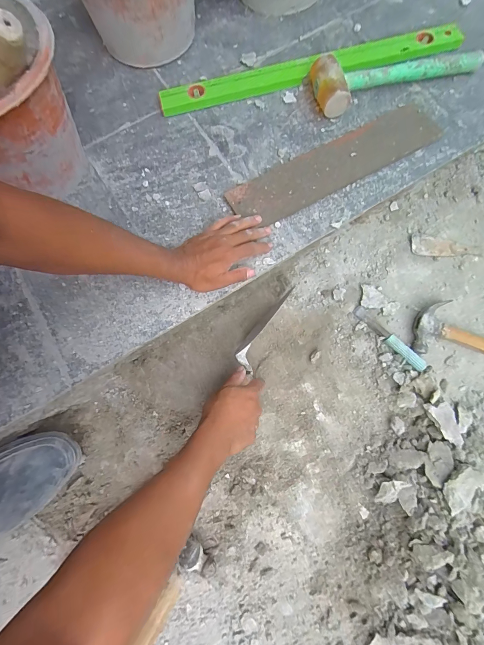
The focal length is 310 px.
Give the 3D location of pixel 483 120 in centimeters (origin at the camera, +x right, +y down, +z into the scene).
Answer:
(44.2, -36.9, 57.0)

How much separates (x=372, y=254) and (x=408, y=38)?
0.430 m

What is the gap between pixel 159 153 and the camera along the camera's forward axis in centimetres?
57.2

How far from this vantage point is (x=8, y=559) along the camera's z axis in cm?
44.9

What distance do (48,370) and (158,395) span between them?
0.567 ft

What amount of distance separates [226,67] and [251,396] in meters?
0.643

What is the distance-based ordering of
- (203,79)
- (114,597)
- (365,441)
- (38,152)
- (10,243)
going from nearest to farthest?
(114,597)
(10,243)
(38,152)
(365,441)
(203,79)

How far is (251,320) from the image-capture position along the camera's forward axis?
0.585 m

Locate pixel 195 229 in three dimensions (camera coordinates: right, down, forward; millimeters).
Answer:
(-78, -157, 523)

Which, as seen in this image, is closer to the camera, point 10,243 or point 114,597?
point 114,597

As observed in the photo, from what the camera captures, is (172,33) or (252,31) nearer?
(172,33)

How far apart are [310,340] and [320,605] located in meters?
0.404

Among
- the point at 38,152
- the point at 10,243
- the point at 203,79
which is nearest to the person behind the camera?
the point at 10,243

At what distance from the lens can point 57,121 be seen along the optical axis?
46.1 cm

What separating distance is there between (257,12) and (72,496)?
0.990 metres

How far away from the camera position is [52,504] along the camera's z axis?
0.482 m

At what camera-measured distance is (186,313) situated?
0.486 m

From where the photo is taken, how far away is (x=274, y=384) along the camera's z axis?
0.544 meters

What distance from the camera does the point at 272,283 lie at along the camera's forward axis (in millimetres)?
594

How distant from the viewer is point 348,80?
0.557m

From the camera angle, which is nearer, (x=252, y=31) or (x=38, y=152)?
(x=38, y=152)

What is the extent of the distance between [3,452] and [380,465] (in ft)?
1.915

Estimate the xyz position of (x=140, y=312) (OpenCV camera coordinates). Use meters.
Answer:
(-0.158, -0.015, 0.488)
